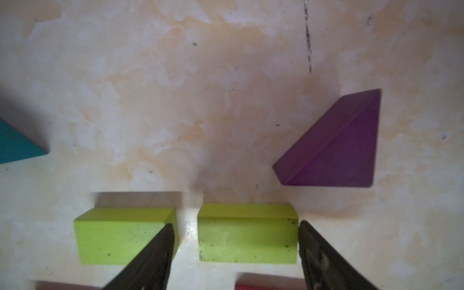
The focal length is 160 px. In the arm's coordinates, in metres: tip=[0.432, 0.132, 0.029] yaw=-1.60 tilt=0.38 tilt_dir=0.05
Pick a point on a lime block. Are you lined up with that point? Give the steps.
Lime block: pixel (247, 238)
Where the gripper would land: (234, 233)
Offset right in the image ≈ 0.008 m
Offset up in the image ≈ -0.002 m
Image right, in the arm's axes = (cos(yaw), sin(yaw)) = (cos(-1.60), sin(-1.60)) = (-0.029, -1.000)
Image up, in the arm's axes = (-sin(yaw), cos(yaw)) = (1.000, -0.029)
Move = offset right * image right + offset up * image up = 0.008 * (-0.029, -1.000) + (-0.002) * (1.000, -0.029) = (-0.002, -0.008) m
New position = tip + move = (0.432, 0.132) + (-0.002, -0.008) = (0.430, 0.124) m
Distance to move = sqrt((-0.002)^2 + (-0.008)^2) = 0.008 m
Lined up (within 0.02 m)? 0.008 < 0.02, so yes
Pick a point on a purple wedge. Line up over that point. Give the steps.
Purple wedge: pixel (336, 150)
Where the gripper would land: (234, 233)
Offset right in the image ≈ 0.046 m
Offset up in the image ≈ 0.049 m
Image right, in the arm's axes = (cos(yaw), sin(yaw)) = (cos(-1.60), sin(-1.60)) = (-0.029, -1.000)
Image up, in the arm's axes = (-sin(yaw), cos(yaw)) = (1.000, -0.029)
Move = offset right * image right + offset up * image up = 0.046 * (-0.029, -1.000) + 0.049 * (1.000, -0.029) = (0.048, -0.047) m
New position = tip + move = (0.432, 0.132) + (0.048, -0.047) = (0.480, 0.085) m
Distance to move = sqrt(0.048^2 + (-0.047)^2) = 0.067 m
Already lined up (within 0.02 m)? 0.067 >= 0.02, so no
